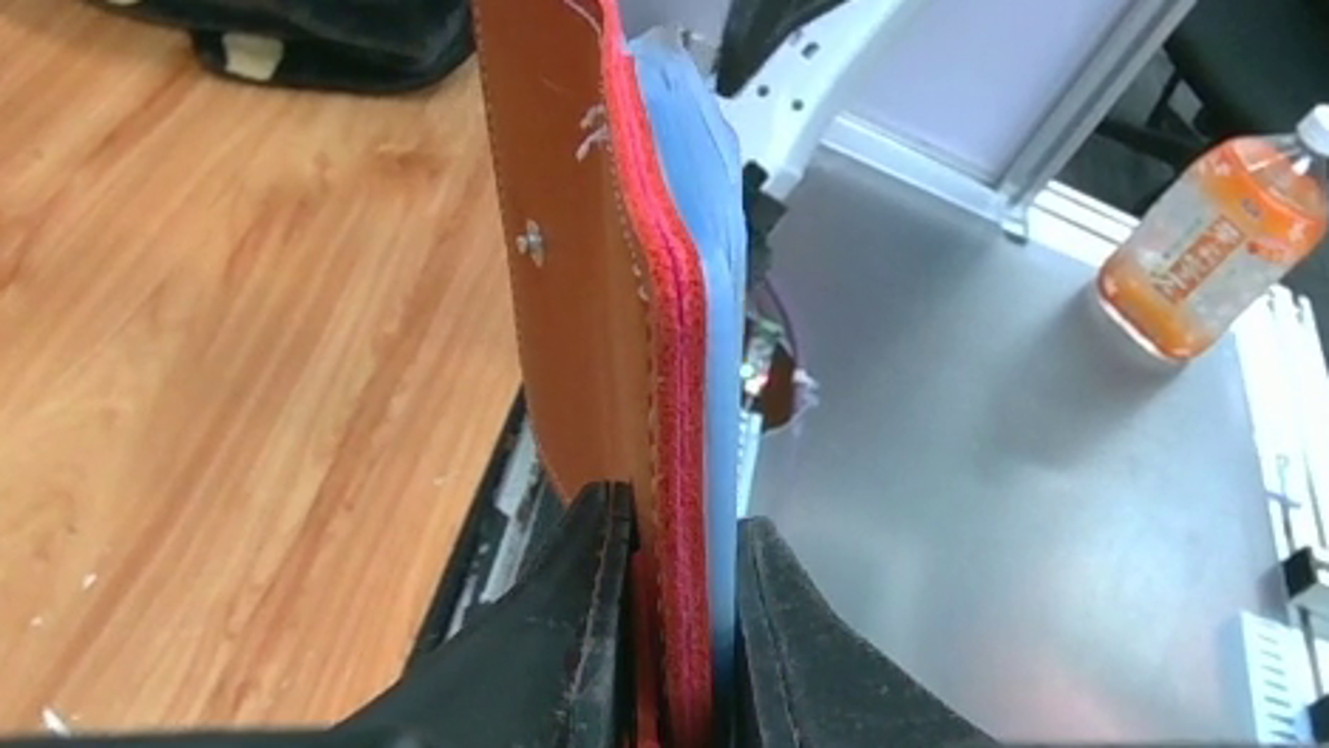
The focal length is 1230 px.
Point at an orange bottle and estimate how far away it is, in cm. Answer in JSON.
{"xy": [1228, 230], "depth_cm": 82.0}
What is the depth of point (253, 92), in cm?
72.6
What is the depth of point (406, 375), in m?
0.642
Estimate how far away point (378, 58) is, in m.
0.746
